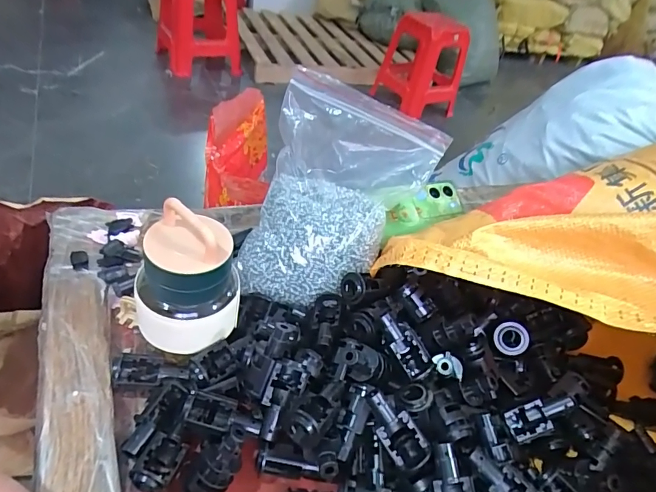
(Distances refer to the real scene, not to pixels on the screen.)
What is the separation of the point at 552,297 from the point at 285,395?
0.662 feet

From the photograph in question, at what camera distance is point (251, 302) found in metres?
0.388

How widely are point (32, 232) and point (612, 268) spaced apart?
79.8cm

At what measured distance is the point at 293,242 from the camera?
367mm

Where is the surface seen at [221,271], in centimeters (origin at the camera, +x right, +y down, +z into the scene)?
(-7.7, 1.8, 31.0)

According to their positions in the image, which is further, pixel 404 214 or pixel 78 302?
pixel 404 214

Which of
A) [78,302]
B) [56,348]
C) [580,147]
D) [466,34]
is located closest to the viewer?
[56,348]

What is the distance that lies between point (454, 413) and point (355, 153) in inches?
9.70

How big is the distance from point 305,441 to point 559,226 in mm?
241

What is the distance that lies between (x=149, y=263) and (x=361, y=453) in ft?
0.654

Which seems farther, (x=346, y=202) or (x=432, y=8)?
(x=432, y=8)

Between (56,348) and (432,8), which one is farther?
(432,8)

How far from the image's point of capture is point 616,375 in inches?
16.30

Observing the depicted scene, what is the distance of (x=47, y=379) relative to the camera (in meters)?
0.309

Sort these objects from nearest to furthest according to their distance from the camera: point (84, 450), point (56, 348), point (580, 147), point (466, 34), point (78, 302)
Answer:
1. point (84, 450)
2. point (56, 348)
3. point (78, 302)
4. point (580, 147)
5. point (466, 34)

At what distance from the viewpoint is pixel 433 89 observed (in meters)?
2.458

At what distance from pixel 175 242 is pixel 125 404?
131mm

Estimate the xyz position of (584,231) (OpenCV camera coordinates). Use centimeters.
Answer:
(19.0, -1.1, 32.2)

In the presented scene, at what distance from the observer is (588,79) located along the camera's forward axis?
92.4 cm

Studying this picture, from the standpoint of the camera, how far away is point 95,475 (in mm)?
271

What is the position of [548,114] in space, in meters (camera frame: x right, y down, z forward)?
(0.468, -0.279, 0.919)

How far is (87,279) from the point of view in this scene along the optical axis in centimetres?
37.6

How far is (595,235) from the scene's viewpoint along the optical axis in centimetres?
32.1
